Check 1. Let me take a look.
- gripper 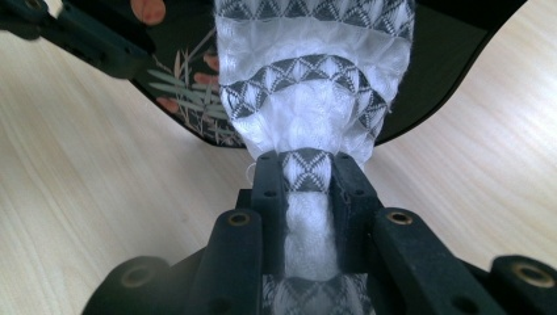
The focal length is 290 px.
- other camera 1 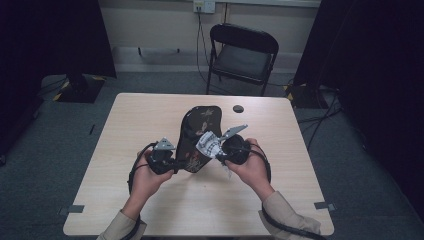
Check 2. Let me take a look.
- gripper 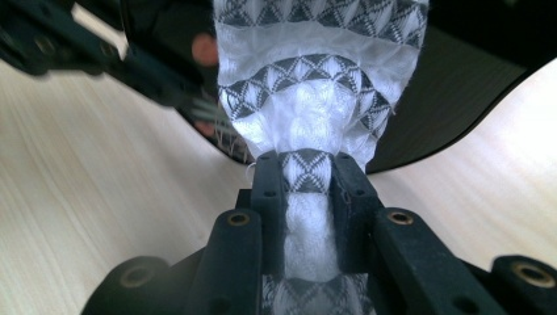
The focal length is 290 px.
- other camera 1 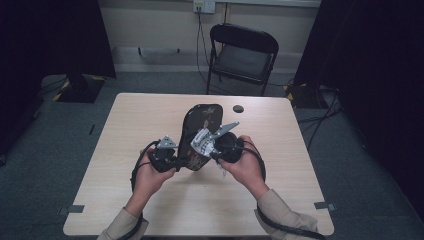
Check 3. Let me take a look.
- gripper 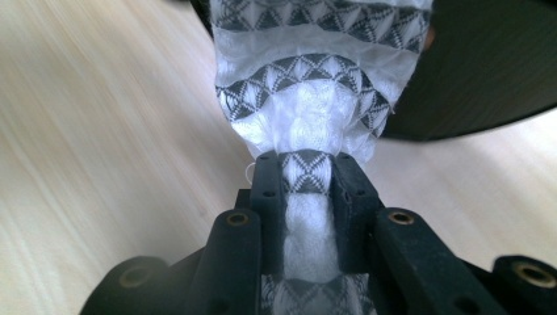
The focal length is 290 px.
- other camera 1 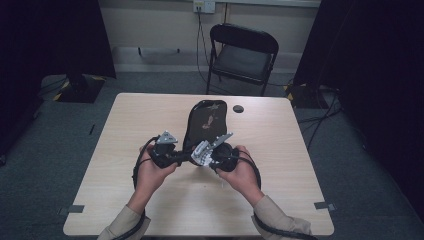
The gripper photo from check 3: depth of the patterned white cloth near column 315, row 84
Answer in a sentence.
It's roughly 91 millimetres from the lens.
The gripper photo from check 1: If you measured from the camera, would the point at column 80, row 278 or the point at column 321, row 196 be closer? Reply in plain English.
The point at column 321, row 196, by the look of it.
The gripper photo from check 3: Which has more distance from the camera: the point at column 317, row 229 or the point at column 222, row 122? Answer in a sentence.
The point at column 222, row 122, it's more distant.
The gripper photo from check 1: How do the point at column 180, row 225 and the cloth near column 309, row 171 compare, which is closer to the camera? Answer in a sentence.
The cloth near column 309, row 171 is the nearer one.
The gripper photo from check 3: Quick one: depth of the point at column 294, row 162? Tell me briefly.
Approximately 84 millimetres.
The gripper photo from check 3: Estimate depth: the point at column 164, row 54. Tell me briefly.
Roughly 198 millimetres from the viewpoint.
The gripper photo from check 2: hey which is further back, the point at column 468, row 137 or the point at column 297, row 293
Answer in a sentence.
The point at column 468, row 137 lies farther out.
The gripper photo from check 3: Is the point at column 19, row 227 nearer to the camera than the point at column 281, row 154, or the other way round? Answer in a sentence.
That would be the point at column 281, row 154.
